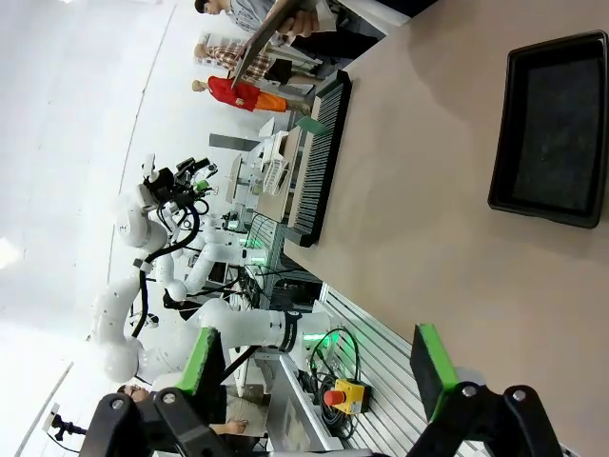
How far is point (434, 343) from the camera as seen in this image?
115 mm

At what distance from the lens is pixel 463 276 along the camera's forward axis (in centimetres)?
38.3

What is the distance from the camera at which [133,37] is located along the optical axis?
3854 mm

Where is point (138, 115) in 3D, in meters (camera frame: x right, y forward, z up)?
(-2.307, 4.162, 1.673)

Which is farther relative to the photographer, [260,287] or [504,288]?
[260,287]

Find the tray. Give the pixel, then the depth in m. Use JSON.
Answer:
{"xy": [552, 129], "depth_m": 0.270}

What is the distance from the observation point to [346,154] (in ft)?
2.673

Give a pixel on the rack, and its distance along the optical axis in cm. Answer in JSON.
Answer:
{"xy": [319, 162], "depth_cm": 92.9}

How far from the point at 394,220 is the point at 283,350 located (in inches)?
26.70

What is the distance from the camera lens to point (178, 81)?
4.210 m

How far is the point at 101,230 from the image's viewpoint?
172.78 inches

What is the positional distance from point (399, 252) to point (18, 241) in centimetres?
554.7

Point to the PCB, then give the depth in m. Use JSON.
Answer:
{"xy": [306, 125], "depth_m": 0.949}

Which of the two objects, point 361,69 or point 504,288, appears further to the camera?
point 361,69

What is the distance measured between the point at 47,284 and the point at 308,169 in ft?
16.775

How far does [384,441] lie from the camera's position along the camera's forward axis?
667 mm

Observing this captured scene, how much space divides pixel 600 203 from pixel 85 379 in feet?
14.307

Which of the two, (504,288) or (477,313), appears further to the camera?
(477,313)

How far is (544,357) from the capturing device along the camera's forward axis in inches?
9.83

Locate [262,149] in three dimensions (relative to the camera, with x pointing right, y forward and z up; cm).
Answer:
(-37.9, 292.0, 76.7)
